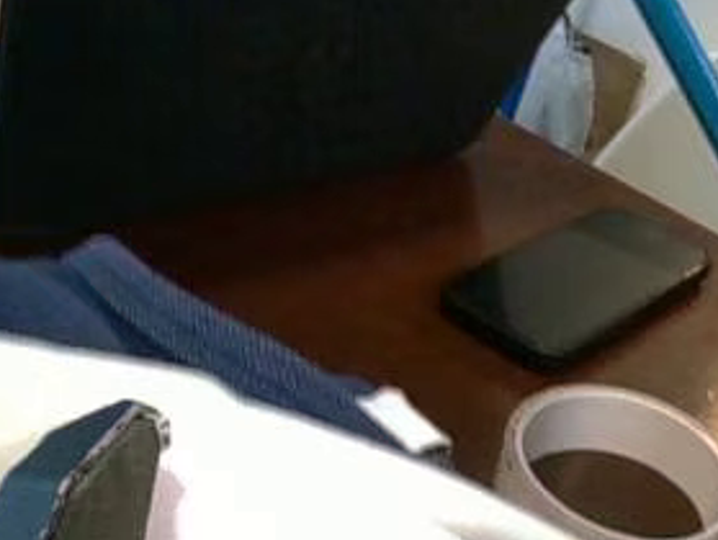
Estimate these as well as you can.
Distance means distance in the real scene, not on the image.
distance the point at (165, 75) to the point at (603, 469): 231 millimetres
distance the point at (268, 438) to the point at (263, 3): 317 millimetres
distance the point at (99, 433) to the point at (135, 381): 28 millimetres
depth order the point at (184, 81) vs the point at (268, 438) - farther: the point at (184, 81)
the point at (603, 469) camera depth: 393 millimetres
